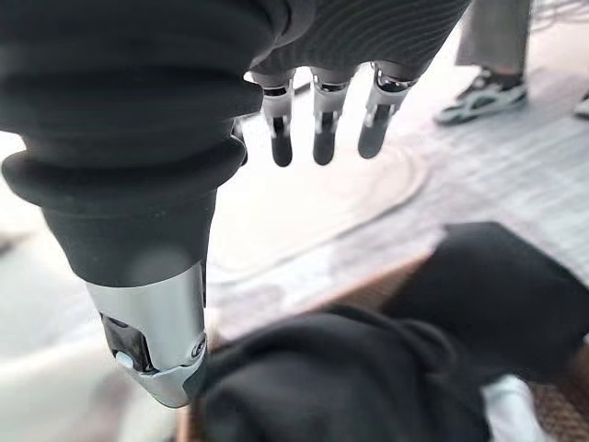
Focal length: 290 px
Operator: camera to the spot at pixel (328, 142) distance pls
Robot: The spot at pixel (328, 142) sits about 20 cm away.
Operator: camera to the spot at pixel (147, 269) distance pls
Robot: The spot at pixel (147, 269) sits about 7 cm away.
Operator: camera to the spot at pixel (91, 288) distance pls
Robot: The spot at pixel (91, 288) sits about 7 cm away.
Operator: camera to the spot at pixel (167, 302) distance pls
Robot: The spot at pixel (167, 302) sits about 8 cm away.
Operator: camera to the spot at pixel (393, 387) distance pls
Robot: The spot at pixel (393, 387) sits about 22 cm away.
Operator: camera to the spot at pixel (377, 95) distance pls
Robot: The spot at pixel (377, 95) sits about 15 cm away.
